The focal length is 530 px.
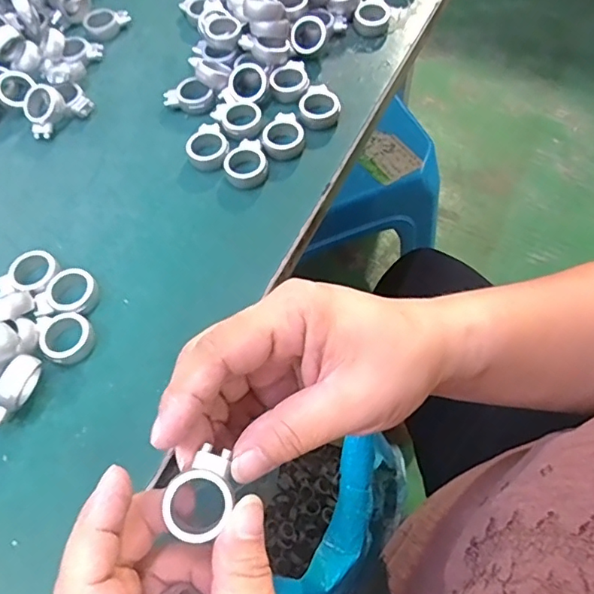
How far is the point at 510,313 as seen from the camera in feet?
0.791

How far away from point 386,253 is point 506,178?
351 mm

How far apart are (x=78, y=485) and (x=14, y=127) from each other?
0.815ft

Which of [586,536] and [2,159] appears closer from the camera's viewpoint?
[586,536]

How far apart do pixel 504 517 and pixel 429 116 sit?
4.060 ft

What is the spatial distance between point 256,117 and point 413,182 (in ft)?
1.140

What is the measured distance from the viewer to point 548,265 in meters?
1.139

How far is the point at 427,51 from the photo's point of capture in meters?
1.392

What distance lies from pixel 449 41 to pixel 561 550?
148.8 centimetres

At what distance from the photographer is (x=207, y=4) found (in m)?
0.381

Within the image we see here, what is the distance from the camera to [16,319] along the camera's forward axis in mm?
267

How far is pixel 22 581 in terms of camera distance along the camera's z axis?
0.735 ft

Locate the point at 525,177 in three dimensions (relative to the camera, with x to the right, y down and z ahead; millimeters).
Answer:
(519, -270, 1194)

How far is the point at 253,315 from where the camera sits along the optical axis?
199 mm

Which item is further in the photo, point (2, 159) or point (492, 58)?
point (492, 58)

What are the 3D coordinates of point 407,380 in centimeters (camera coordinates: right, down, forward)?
(4.3, 3.2, 20.6)

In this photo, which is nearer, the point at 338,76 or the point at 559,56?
the point at 338,76

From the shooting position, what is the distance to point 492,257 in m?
1.143

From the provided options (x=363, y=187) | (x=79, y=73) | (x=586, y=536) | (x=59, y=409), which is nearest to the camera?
(x=586, y=536)

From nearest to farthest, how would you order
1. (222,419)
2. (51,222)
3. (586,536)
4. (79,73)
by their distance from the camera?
(586,536) < (222,419) < (51,222) < (79,73)

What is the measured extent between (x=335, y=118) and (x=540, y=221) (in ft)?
3.187

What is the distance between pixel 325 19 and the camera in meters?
0.374

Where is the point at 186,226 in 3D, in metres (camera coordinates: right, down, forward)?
(-0.065, -0.041, 0.309)
